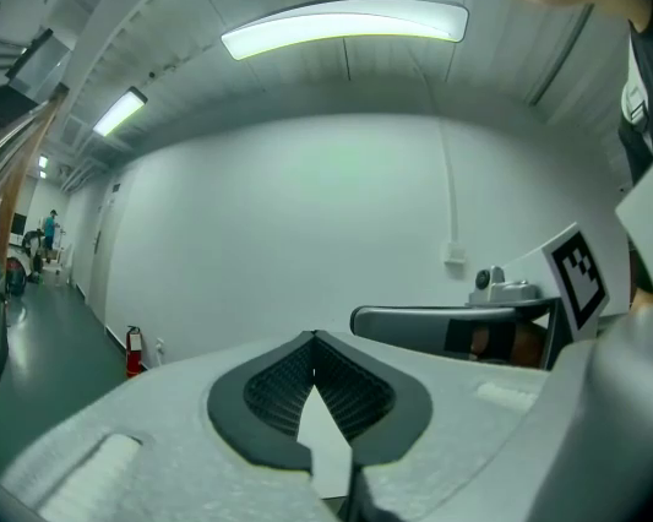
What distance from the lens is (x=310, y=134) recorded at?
1010 millimetres

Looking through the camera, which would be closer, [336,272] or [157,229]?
[336,272]

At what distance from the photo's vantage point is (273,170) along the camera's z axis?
1029mm

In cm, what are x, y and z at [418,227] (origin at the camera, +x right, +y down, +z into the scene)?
(44.2, -15.5, 82.9)

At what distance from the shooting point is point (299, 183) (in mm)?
981

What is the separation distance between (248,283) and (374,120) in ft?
4.050

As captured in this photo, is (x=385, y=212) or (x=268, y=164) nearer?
(x=385, y=212)

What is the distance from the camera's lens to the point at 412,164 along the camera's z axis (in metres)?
0.864

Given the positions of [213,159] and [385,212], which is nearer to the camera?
[385,212]

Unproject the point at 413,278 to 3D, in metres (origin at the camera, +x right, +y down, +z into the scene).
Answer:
(0.397, 0.086, 0.810)

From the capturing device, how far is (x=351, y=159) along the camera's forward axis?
934 mm

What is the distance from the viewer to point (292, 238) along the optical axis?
3.122 feet

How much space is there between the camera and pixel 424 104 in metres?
0.884

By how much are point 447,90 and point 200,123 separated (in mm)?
2189

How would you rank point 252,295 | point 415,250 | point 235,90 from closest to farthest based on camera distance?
point 415,250 < point 252,295 < point 235,90

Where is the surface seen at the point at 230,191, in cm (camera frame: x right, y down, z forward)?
(-63.6, -45.3, 108.5)

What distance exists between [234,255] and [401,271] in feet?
2.981

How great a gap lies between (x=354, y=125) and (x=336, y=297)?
1.013 m

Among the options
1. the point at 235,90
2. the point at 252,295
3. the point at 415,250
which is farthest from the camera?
the point at 235,90

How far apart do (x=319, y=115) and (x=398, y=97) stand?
564mm

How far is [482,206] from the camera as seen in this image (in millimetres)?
772

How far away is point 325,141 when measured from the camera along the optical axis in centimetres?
98.2

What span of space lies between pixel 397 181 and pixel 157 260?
1.826m
